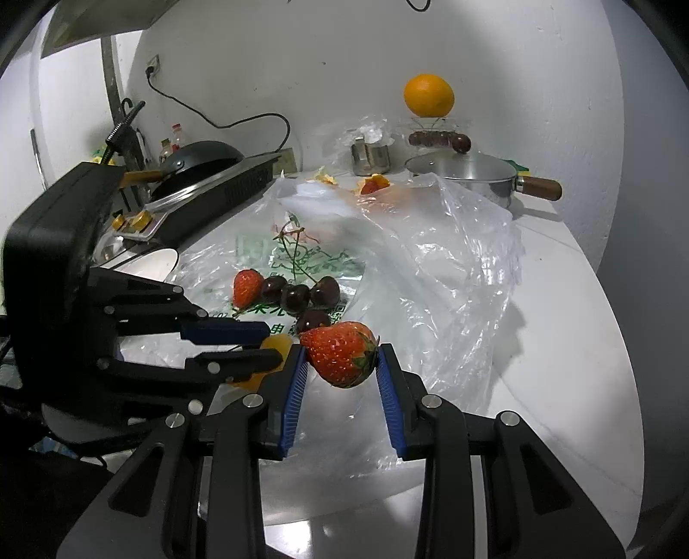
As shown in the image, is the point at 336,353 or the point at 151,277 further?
the point at 151,277

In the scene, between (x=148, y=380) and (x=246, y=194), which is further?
(x=246, y=194)

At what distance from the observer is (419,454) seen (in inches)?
2.60

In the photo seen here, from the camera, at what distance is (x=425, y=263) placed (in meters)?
0.17

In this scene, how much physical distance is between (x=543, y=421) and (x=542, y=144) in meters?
0.61

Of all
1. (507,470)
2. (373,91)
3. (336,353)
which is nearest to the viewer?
(507,470)

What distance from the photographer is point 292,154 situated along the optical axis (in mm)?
700

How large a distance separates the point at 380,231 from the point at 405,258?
0.03 metres

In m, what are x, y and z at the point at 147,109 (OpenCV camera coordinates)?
(-0.852, -0.763, 0.744)

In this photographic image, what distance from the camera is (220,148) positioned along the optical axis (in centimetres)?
59.0

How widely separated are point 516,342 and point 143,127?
1451 mm

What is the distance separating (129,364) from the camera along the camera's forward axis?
0.307 ft

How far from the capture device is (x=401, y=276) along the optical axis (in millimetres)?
193

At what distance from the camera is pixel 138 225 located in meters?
0.36

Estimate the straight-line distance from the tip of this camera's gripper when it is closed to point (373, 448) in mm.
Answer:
63

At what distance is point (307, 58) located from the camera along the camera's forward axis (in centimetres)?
50.1

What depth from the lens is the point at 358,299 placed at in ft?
0.77

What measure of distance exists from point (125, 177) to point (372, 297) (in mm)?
509

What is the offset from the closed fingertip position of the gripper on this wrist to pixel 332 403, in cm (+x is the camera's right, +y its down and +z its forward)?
(-0.6, 4.3, 3.2)

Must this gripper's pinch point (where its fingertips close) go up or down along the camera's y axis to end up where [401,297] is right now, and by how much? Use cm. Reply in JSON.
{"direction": "up", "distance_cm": 2.5}

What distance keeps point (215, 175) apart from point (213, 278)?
28.7 centimetres

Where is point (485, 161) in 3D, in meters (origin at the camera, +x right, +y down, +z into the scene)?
(0.205, -0.170, 0.308)

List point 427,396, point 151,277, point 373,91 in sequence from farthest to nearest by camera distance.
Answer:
point 373,91 > point 151,277 > point 427,396

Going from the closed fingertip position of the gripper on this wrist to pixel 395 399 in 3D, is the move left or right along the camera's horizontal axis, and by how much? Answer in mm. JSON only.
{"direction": "right", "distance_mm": 17}

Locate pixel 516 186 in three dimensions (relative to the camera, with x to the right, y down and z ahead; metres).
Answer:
(0.237, -0.129, 0.284)

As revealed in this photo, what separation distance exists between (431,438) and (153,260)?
1.495ft

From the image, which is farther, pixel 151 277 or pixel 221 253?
pixel 151 277
